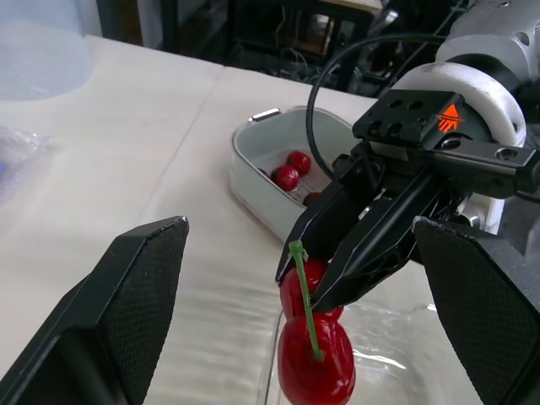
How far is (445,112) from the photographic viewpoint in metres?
0.128

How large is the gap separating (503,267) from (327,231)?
0.273ft

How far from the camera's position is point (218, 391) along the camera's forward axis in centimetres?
24.1

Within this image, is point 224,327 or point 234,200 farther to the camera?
point 234,200

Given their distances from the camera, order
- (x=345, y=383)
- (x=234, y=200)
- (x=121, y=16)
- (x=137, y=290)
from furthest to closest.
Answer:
(x=121, y=16)
(x=234, y=200)
(x=345, y=383)
(x=137, y=290)

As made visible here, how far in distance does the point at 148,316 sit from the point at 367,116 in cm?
12.3

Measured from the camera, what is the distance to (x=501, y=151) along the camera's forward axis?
0.380ft

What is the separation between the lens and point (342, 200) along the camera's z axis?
0.486ft

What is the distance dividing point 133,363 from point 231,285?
0.799 ft

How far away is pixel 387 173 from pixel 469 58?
73 mm

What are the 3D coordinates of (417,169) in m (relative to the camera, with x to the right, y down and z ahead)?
(0.060, -0.014, 0.137)

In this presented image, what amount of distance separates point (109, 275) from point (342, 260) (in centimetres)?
7.7

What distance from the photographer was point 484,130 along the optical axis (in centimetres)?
13.8

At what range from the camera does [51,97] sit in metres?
0.454

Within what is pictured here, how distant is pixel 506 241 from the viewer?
7.3cm

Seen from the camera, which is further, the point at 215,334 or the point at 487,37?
the point at 215,334

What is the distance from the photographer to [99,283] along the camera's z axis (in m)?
0.062

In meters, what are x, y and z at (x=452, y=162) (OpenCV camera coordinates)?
(0.068, -0.015, 0.123)

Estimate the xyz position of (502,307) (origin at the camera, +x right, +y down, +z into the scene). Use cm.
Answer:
(4.5, 2.0, 6.4)

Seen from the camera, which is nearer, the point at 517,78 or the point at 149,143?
the point at 517,78

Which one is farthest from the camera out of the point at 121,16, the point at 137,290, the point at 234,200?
the point at 121,16

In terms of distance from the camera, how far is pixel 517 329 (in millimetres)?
60

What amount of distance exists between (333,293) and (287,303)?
0.018 m
